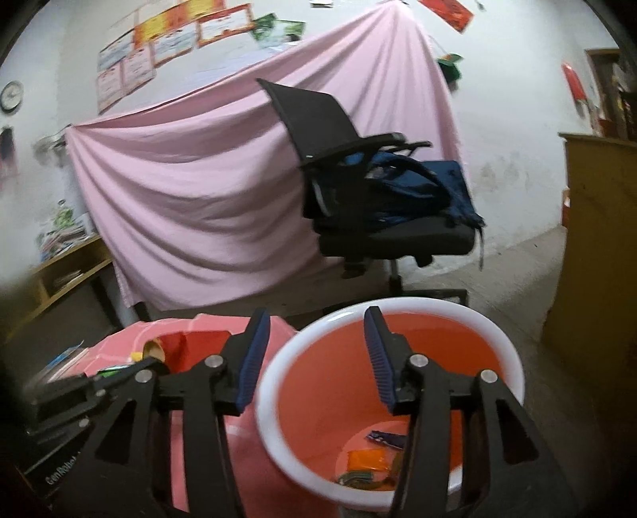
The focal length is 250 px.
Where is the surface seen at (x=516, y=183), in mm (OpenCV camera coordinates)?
(1259, -441, 1078)

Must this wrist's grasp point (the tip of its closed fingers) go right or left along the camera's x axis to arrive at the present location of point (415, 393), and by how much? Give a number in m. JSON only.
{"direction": "right", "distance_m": 0.034}

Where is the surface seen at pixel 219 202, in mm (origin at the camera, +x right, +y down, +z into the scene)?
(-382, -210, 927)

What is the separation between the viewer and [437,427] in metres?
0.049

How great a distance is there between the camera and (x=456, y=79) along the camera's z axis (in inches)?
32.95

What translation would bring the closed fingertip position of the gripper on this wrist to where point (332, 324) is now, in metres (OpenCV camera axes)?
(0.025, 0.060, 0.199)

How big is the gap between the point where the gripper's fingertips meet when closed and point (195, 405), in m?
0.081

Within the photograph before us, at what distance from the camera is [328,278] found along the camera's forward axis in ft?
3.725

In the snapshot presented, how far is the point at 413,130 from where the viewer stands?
3.013 feet

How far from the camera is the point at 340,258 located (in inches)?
41.93

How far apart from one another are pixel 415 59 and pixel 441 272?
3.655ft

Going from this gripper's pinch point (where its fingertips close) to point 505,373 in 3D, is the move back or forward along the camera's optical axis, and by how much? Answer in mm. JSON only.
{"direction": "forward", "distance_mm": 36}

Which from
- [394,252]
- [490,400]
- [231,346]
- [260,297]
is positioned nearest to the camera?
[490,400]

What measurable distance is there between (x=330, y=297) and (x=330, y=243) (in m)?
0.570

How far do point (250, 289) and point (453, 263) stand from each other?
1079 millimetres

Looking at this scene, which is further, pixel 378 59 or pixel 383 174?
pixel 378 59

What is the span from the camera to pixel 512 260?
109.1 centimetres

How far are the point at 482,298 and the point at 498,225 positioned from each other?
0.559m

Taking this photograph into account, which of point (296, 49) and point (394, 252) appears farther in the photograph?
point (296, 49)

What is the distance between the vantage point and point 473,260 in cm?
121.8

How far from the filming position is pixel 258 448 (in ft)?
0.539

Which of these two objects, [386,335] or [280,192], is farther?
[280,192]

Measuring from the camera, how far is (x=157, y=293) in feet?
3.206

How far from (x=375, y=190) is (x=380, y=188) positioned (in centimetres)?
1.5

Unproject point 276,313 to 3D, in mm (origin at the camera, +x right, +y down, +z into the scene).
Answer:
(-178, 292, 1169)

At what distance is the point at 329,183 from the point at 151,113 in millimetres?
914

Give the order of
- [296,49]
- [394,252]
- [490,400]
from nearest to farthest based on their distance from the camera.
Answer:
[490,400] → [394,252] → [296,49]
